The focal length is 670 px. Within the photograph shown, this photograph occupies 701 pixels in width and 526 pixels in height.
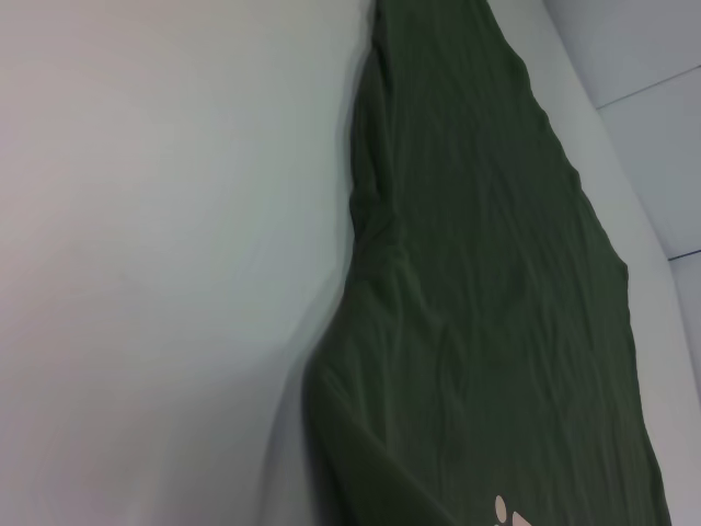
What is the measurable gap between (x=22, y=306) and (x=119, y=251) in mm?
35

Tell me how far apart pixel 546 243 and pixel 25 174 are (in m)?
0.470

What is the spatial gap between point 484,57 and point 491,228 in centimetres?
18.8

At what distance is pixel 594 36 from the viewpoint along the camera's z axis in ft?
3.122

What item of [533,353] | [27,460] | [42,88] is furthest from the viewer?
[533,353]

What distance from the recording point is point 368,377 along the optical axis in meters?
0.263

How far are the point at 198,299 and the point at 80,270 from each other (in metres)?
0.042

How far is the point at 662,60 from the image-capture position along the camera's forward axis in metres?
0.964

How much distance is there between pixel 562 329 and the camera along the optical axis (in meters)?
0.537

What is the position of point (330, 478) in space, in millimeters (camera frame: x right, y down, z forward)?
(-5, 75, 239)

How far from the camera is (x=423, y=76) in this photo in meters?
0.437

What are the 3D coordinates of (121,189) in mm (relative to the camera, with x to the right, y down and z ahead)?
(-66, -23, 199)

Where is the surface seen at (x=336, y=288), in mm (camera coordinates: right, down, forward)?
(-3, 9, 282)

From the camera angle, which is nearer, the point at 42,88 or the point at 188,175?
the point at 42,88

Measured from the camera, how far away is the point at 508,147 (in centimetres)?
55.8

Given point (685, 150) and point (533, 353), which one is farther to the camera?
point (685, 150)

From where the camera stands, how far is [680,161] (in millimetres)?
1088

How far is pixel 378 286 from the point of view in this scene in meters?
0.291

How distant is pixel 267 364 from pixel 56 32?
4.80 inches

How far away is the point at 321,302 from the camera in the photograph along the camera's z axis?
10.59 inches

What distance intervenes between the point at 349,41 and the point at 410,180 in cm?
8.4

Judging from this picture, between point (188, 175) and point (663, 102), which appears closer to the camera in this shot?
point (188, 175)

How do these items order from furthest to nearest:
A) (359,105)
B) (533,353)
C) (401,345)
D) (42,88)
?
(533,353) → (359,105) → (401,345) → (42,88)
